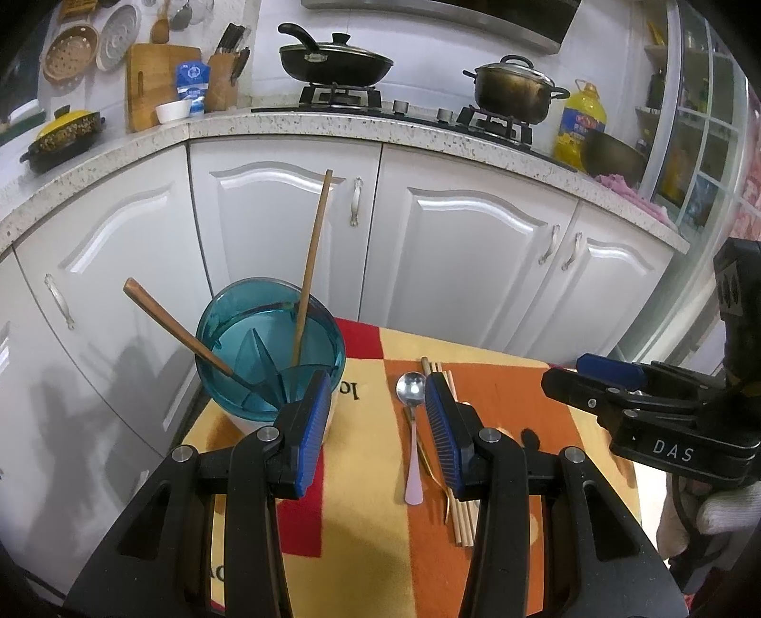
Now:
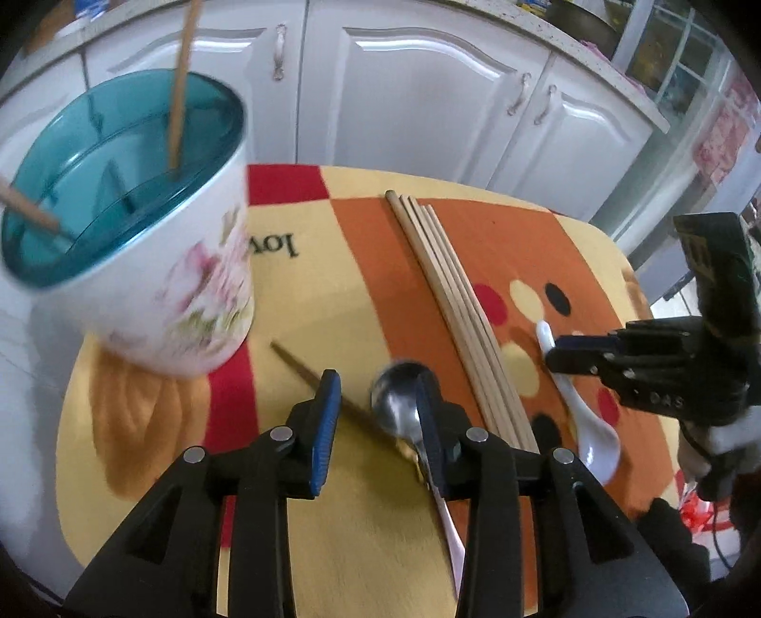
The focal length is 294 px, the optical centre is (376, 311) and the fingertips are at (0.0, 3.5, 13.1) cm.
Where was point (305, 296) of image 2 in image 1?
[360, 428]
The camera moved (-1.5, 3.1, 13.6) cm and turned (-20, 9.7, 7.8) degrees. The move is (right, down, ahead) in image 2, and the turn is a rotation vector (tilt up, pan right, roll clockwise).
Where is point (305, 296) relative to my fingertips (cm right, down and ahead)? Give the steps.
Same point in image 1: (360, 428)
Lens distortion: too large to triangulate
Depth by eye ≈ 18.6 cm
Right of the camera = (x - centre x) · depth / focal length = (305 - 376) · 18.6 / 294 = -4.5 cm
Down from the camera = (y - centre y) · depth / focal length = (296 - 311) · 18.6 / 294 = -0.9 cm
From the fingertips = (right, down, depth) - fingertips = (-4.5, -0.9, 18.6) - (0.0, 3.5, 13.1) = (-4.5, -4.4, 5.5) cm
Between the fingers? no
